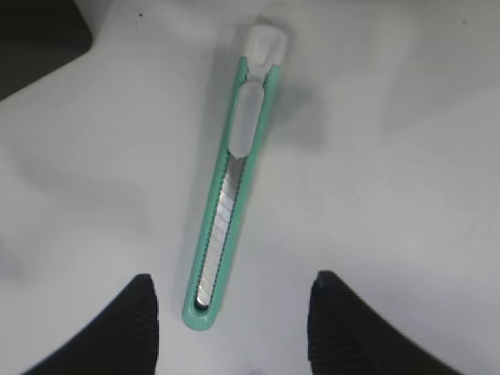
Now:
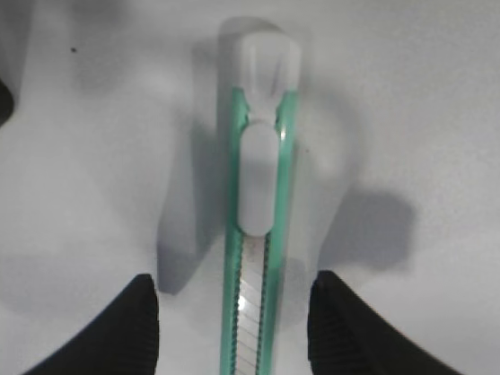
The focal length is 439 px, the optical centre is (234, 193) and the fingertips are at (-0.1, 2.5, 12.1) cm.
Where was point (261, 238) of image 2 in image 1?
[241, 159]
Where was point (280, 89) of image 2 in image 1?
[270, 61]
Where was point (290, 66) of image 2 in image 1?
[279, 48]
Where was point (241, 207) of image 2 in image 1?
[231, 134]
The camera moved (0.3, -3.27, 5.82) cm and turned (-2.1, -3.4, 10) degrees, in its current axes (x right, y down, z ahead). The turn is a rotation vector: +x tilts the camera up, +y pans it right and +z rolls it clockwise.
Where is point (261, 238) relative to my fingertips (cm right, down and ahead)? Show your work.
Match in image 1: (241, 159)
Lens distortion: small
Corrected for the turn = (241, 159) rotated by (2.1, 3.4, -10) degrees = (260, 140)
Parallax in y = 140 - 238 = -98 px
Pixels from centre = 140 - 193 = -53 px
Depth = (focal length * move down - pixels from centre * move ahead) / parallax = (439 * (-3.27) - (-53) * 5.82) / (-98) = (-1435.53 - (-308.46)) / (-98) = -1127.07 / (-98) = 11.5 cm
Right of the camera = (x - centre x) * depth / focal length = (261 - 234) * 11.5 / 439 = 0.7 cm
Down from the camera = (y - centre y) * depth / focal length = (238 - 193) * 11.5 / 439 = 1.2 cm
Offset = (right, down, depth) - fingertips = (0.7, 1.2, 11.5) - (-0.1, 2.5, 12.1) = (0.8, -1.3, -0.6) cm
Would the fingertips close on that exact spot? maybe
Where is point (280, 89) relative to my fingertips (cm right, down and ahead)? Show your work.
Match in image 1: (270, 61)
Lens distortion: small
Corrected for the turn = (270, 61) rotated by (2.1, 3.4, -10) degrees = (271, 36)
Parallax in y = 36 - 89 = -53 px
Pixels from centre = 36 - 193 = -157 px
Depth = (focal length * move down - pixels from centre * move ahead) / parallax = (439 * (-3.27) - (-157) * 5.82) / (-53) = (-1435.53 - (-913.74)) / (-53) = -521.79 / (-53) = 9.8 cm
Right of the camera = (x - centre x) * depth / focal length = (280 - 234) * 9.8 / 439 = 1.0 cm
Down from the camera = (y - centre y) * depth / focal length = (89 - 193) * 9.8 / 439 = -2.3 cm
Offset = (right, down, depth) - fingertips = (1.0, -2.3, 9.8) - (-0.1, 2.5, 12.1) = (1.1, -4.8, -2.3) cm
Would the fingertips close on that exact spot? no
